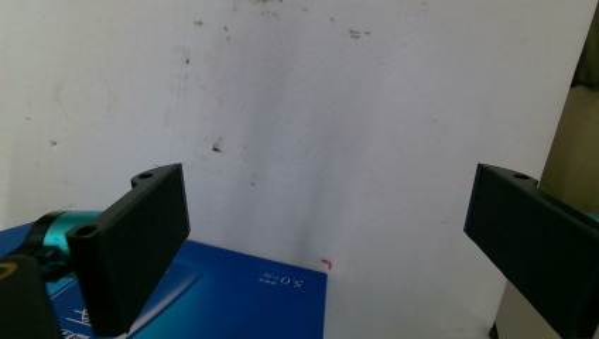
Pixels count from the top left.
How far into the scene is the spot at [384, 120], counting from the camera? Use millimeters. 241
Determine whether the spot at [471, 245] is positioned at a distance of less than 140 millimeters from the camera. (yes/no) no
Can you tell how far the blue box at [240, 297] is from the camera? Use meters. 0.206
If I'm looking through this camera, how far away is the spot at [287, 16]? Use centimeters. 23.9
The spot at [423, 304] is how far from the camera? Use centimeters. 25.7
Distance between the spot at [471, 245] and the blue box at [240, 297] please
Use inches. 7.3
